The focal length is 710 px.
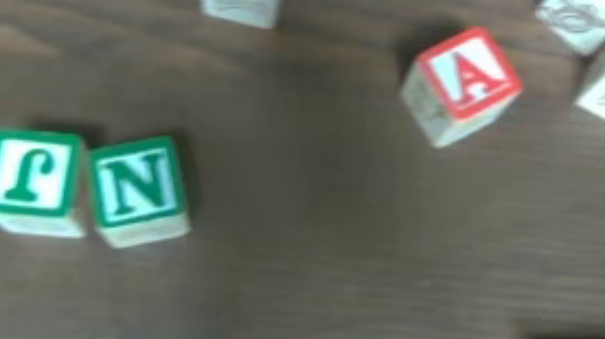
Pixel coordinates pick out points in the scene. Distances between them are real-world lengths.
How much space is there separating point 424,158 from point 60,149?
13.7cm

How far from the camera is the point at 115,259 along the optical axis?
10.30 inches

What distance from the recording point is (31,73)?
0.926 feet

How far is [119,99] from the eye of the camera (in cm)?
28.1

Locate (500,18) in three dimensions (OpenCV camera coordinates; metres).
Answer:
(0.084, -0.063, 0.306)

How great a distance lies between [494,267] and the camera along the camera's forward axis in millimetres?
272

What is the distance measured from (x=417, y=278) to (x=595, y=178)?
85 mm

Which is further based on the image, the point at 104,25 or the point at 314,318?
the point at 104,25

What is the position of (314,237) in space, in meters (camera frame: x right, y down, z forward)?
(0.004, 0.026, 0.270)

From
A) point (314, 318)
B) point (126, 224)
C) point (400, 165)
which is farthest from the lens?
point (400, 165)

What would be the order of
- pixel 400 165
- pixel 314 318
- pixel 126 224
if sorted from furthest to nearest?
pixel 400 165
pixel 314 318
pixel 126 224

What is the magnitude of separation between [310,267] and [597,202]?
4.64 inches

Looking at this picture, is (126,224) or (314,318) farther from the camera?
(314,318)

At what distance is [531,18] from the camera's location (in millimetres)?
307

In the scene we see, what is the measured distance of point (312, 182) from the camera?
0.28 meters

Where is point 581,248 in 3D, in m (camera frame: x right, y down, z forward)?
(0.109, 0.031, 0.277)

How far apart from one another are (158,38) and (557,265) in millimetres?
182

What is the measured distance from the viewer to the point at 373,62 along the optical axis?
11.60 inches

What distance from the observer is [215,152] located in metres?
0.28

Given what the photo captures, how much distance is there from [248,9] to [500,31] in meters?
0.11

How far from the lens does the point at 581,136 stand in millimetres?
292

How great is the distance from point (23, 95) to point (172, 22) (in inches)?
2.58

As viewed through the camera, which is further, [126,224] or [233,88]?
[233,88]
